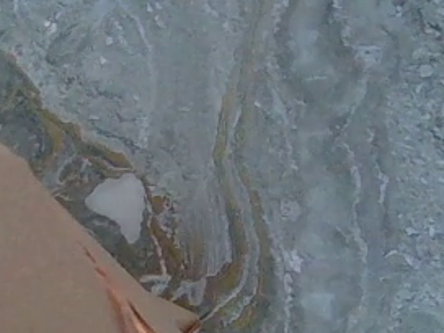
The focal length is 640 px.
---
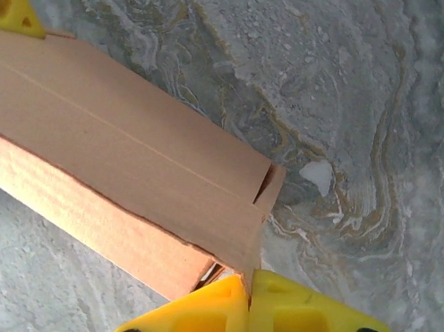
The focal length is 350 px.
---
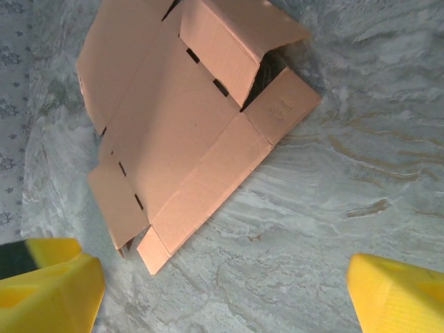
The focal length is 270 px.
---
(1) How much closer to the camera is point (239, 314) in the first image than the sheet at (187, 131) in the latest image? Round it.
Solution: 4 cm
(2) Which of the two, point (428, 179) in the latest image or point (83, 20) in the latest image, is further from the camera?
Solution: Point (83, 20) in the latest image
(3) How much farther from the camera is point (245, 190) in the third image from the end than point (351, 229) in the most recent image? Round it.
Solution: 4 cm
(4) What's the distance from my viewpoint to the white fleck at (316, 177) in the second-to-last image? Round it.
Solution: ~21 cm
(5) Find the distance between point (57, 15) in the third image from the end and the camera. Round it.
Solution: ~21 cm
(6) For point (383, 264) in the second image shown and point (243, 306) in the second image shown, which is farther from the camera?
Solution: Point (383, 264) in the second image shown
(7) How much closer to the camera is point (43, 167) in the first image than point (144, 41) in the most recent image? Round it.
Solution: 7 cm
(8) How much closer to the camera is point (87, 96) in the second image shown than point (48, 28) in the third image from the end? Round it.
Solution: 7 cm
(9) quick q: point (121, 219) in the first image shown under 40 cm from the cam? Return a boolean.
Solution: True
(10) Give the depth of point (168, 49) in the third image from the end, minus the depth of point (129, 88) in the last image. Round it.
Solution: -9 cm
